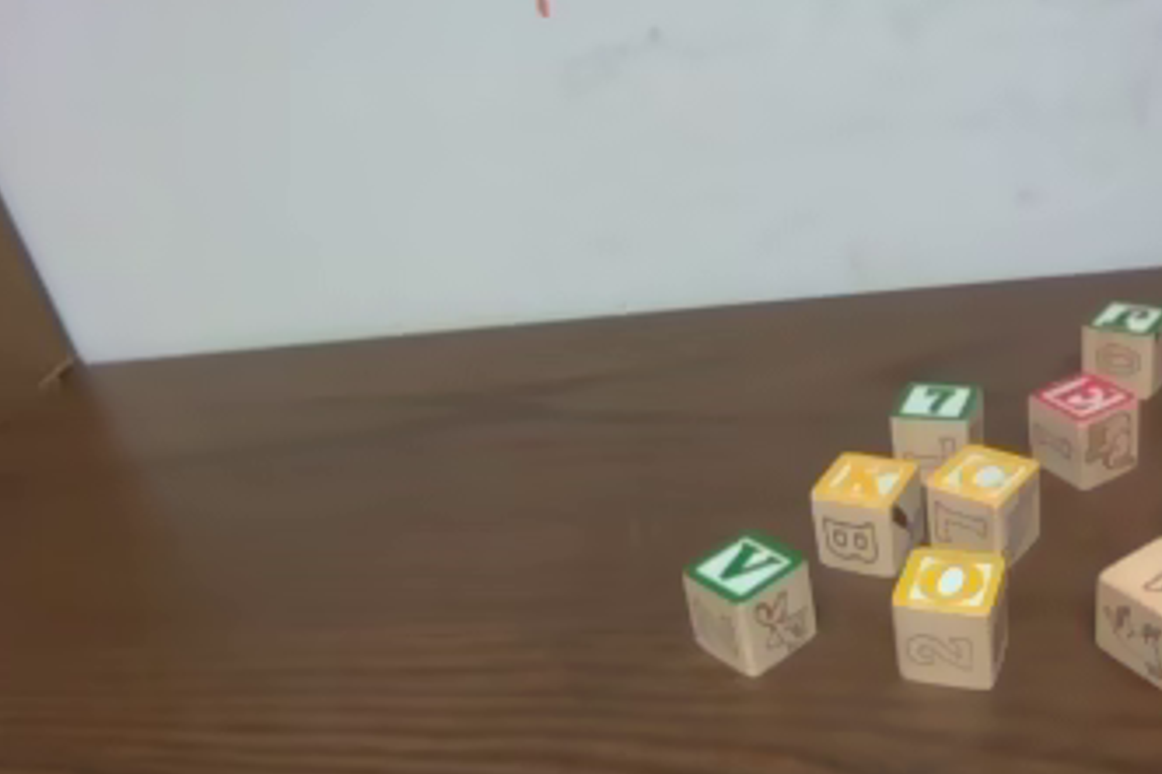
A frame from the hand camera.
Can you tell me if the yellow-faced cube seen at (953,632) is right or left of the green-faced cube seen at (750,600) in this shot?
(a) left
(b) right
(b) right
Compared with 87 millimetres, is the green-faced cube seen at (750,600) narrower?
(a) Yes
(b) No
(a) Yes
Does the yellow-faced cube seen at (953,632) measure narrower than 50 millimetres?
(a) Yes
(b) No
(a) Yes
